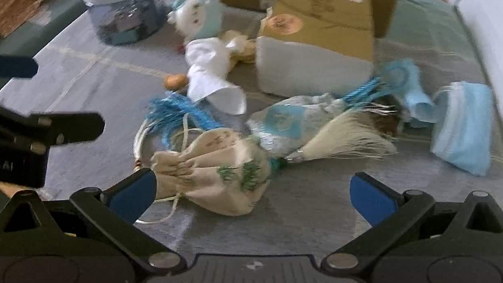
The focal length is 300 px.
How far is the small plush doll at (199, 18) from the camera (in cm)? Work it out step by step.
Physical span: about 5.0 cm
Opposite edges: (174, 25), (222, 12)
Span in the image = sqrt((222 - 174)^2 + (25 - 12)^2) = 50 px
Depth = focal length * physical span / span in the image = 300 * 5.0 / 50 = 30.0 cm
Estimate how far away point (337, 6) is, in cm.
27.1
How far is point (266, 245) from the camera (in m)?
0.177
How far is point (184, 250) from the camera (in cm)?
17.3
